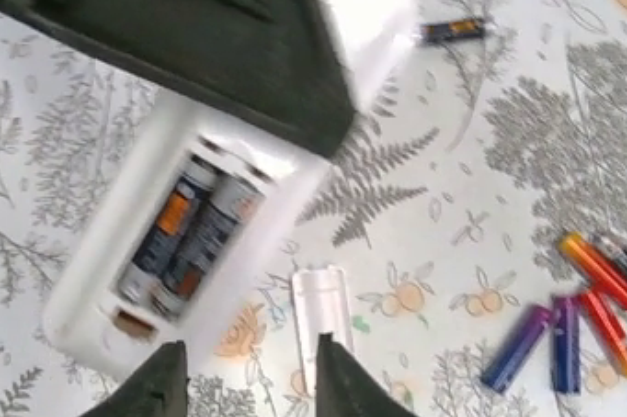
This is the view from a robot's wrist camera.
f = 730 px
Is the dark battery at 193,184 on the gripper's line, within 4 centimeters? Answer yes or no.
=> Yes.
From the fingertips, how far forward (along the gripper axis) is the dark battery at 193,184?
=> 54 millimeters.
